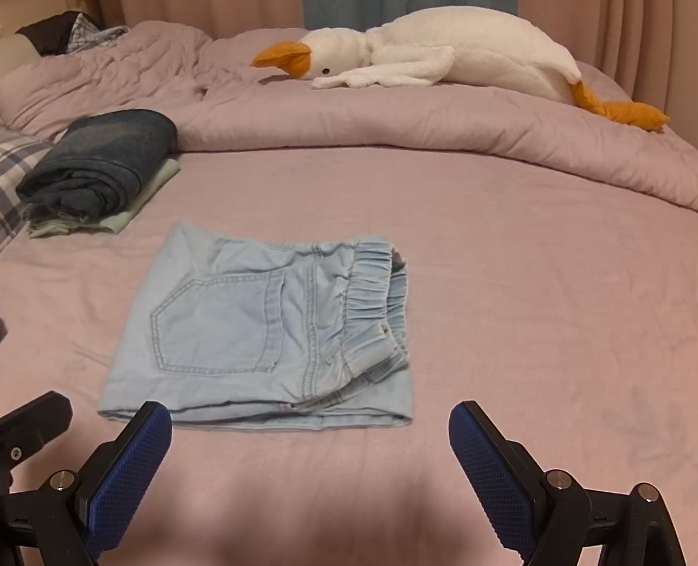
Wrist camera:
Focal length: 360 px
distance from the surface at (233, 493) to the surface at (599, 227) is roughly 50.1 cm
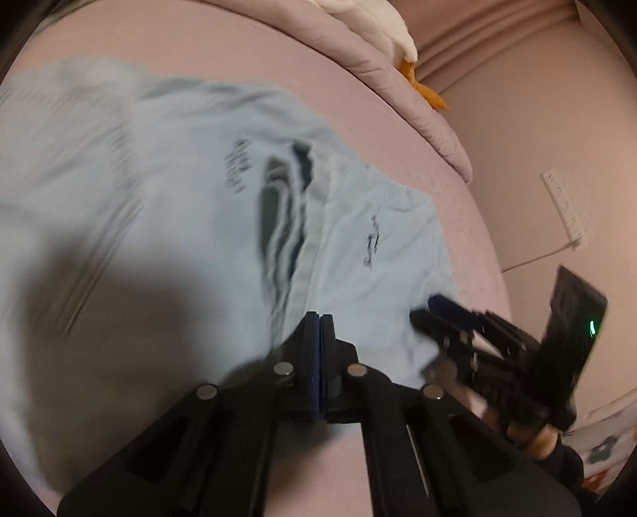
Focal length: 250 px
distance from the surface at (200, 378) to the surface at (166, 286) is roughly 3.7 cm
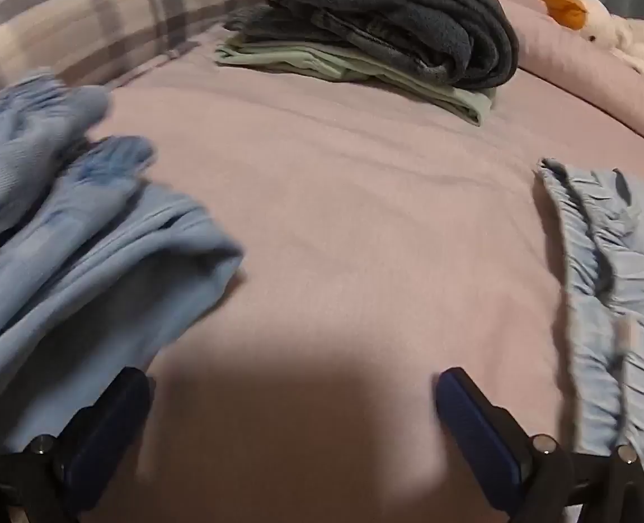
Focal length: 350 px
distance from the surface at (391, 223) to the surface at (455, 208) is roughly 3.1 cm
